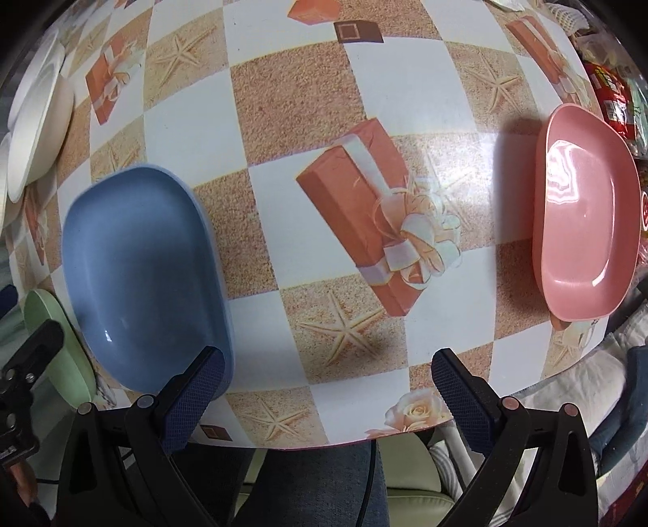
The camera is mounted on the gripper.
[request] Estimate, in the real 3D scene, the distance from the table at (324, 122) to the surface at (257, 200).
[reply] 0.05 m
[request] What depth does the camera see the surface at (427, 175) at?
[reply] 0.11 m
